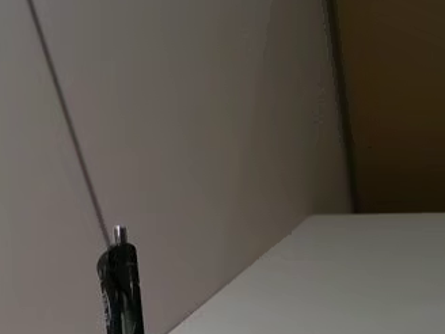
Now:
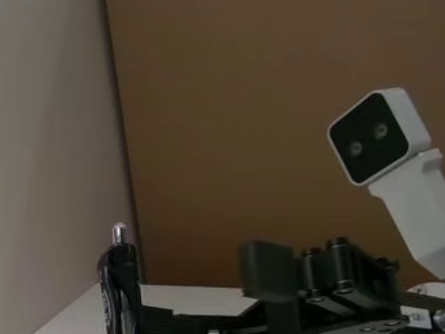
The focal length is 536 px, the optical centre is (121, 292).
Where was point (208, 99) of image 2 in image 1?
[434, 8]
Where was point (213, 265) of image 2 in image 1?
[433, 192]
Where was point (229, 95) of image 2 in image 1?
out of view
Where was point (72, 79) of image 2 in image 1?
[282, 8]
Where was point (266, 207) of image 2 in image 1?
out of view
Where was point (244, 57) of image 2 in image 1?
out of view
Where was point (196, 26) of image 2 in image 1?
out of view
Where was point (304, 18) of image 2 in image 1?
out of view
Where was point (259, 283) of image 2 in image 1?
moved
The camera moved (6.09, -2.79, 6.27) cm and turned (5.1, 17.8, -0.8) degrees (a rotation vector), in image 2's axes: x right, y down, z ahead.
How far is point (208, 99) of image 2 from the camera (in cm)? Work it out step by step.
Match in image 1: (434, 8)
Lens distortion: too large to triangulate
Depth ≈ 82.6 cm
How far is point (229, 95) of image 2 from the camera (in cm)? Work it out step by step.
Match in image 1: out of view, so can't triangulate
Depth ≈ 80.7 cm
